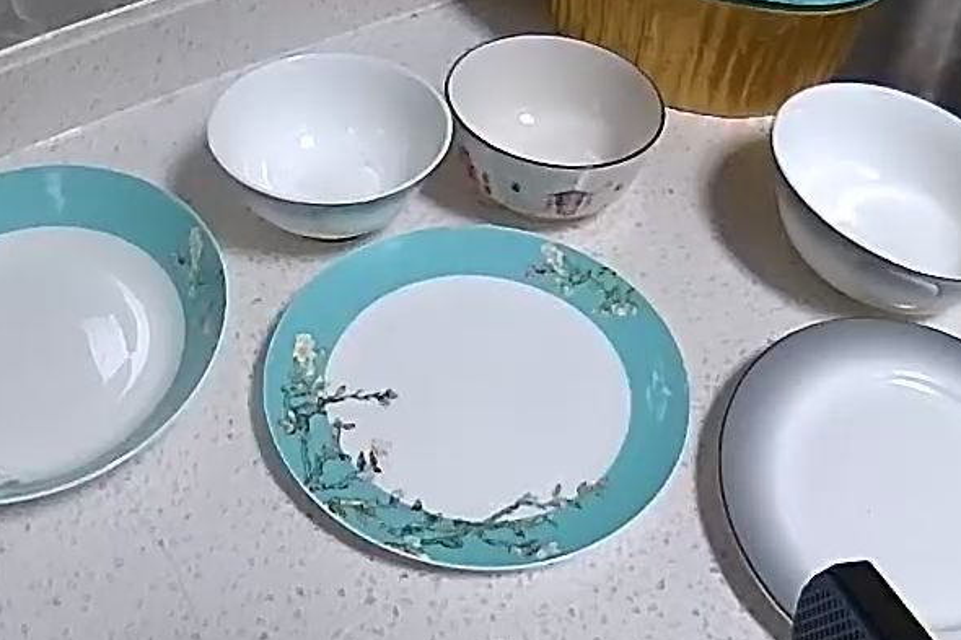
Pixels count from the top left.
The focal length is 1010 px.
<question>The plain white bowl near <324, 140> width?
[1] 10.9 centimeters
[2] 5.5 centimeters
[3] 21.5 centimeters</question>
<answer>[1] 10.9 centimeters</answer>
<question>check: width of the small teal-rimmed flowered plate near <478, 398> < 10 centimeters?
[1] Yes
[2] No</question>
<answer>[2] No</answer>
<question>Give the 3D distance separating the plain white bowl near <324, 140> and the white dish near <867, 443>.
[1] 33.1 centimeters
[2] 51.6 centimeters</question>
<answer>[1] 33.1 centimeters</answer>
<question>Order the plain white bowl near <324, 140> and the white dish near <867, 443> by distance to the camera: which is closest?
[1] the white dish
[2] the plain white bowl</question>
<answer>[1] the white dish</answer>
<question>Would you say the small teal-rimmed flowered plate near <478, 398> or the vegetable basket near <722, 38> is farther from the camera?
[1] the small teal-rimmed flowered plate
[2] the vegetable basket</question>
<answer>[2] the vegetable basket</answer>
